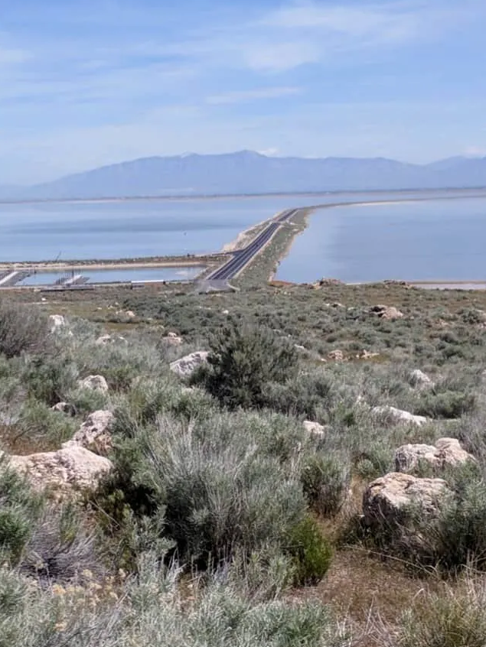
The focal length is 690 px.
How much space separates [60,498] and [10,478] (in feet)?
1.70

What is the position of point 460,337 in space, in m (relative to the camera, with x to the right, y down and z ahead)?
(7.31, 0.48, 23.33)

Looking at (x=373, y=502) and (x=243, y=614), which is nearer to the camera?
(x=243, y=614)

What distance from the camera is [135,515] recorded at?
13.5ft

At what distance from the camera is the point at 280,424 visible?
19.7 feet

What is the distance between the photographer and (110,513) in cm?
419

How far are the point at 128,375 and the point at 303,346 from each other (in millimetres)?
10700

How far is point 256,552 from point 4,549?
46.9 inches

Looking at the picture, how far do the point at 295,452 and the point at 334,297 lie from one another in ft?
116

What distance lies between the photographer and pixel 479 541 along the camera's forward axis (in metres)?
3.86

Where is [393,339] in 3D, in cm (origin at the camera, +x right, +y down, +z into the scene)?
(485, 54, 2242)

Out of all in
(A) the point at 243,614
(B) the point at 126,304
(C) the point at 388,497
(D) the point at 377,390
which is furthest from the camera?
(B) the point at 126,304

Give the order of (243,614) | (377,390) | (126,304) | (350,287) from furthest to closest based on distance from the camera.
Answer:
(350,287), (126,304), (377,390), (243,614)

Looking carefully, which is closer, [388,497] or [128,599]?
[128,599]

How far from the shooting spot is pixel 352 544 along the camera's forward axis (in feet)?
13.6

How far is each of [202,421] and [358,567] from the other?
1969 millimetres

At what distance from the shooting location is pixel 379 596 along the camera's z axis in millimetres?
3521

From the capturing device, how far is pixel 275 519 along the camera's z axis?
3.83 meters

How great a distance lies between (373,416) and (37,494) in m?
5.02

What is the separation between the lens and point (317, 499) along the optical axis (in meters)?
4.86

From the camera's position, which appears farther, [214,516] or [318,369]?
[318,369]

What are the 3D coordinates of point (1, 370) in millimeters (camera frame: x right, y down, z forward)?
(-2867, 559, 8166)

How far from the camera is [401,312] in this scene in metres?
31.9
